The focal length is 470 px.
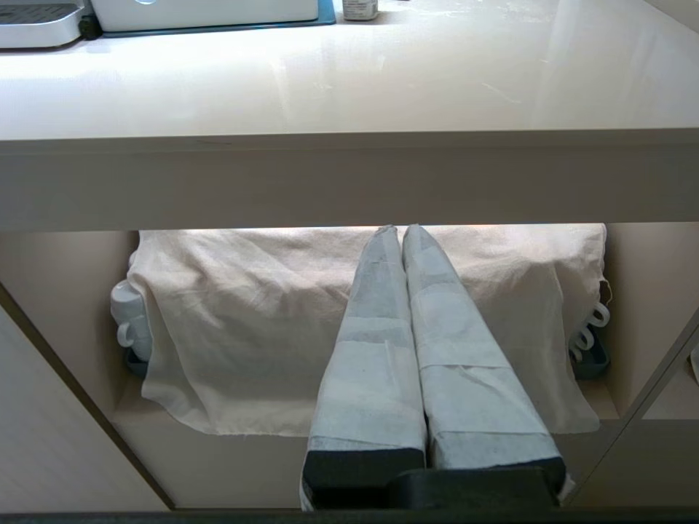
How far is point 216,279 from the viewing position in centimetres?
72.5

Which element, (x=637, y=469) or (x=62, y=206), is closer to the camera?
(x=62, y=206)

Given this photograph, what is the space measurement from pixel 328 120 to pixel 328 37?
22.7cm

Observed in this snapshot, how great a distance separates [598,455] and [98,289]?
86.7 cm

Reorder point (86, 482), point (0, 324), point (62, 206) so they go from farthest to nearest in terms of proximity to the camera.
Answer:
point (86, 482) > point (0, 324) > point (62, 206)

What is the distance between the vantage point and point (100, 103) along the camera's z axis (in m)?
0.456

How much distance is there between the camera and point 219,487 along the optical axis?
0.913 metres

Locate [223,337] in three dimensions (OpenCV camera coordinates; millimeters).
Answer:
(-196, 118, 740)

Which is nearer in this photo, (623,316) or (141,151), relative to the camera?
(141,151)

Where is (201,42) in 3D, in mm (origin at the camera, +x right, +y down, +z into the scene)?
(-179, -268, 579)

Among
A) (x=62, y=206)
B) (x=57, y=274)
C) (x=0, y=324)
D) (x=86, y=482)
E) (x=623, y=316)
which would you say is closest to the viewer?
(x=62, y=206)

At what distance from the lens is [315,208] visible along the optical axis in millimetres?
446

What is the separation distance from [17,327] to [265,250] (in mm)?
334

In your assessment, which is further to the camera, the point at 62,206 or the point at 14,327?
the point at 14,327

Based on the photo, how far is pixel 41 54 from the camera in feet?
1.865

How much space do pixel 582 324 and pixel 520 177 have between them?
40.3cm

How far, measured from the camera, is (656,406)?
0.732m

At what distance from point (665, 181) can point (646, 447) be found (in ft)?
1.894

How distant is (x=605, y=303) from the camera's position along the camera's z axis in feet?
2.376

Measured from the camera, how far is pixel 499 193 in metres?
0.430

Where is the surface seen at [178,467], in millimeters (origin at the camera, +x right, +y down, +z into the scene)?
(-312, 376, 860)

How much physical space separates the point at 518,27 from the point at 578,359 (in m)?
0.505

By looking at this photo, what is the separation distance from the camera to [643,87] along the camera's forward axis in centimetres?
43.6
